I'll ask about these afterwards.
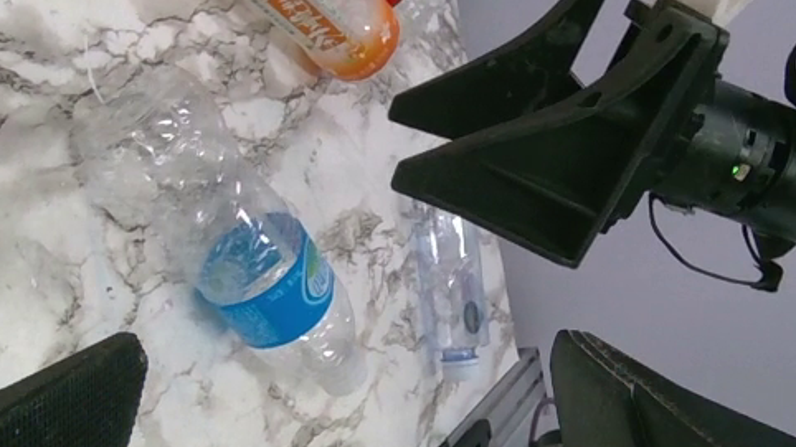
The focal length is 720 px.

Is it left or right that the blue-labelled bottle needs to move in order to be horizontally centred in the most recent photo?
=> Right
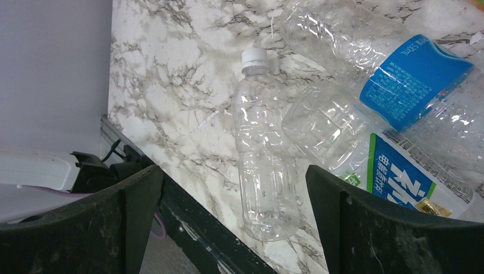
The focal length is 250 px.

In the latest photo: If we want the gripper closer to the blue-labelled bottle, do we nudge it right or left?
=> Right
